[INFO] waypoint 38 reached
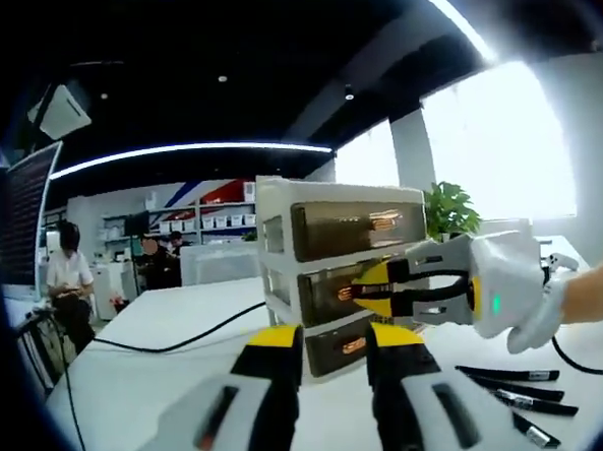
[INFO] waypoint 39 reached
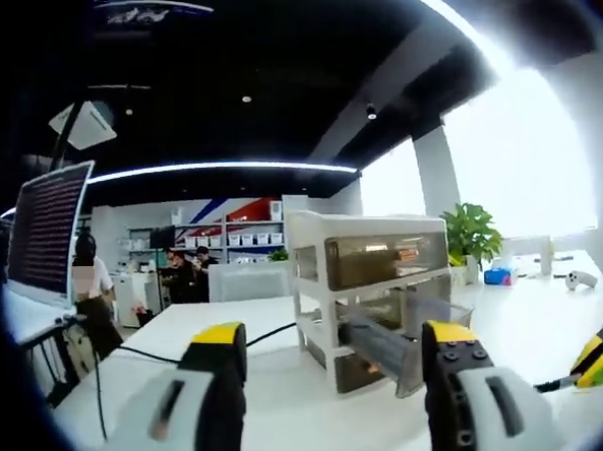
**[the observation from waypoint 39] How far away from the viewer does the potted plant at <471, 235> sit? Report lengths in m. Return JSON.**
{"answer_m": 0.68}

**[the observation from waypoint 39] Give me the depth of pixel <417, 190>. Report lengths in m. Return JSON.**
{"answer_m": 2.79}

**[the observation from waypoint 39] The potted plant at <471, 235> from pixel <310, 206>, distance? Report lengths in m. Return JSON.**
{"answer_m": 5.12}

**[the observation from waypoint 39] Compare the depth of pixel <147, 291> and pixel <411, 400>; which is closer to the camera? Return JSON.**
{"answer": "pixel <411, 400>"}

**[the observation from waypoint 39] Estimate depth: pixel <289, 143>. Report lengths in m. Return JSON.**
{"answer_m": 3.64}

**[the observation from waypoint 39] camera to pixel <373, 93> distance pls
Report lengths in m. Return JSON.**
{"answer_m": 2.15}

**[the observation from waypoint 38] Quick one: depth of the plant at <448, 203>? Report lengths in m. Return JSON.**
{"answer_m": 0.73}

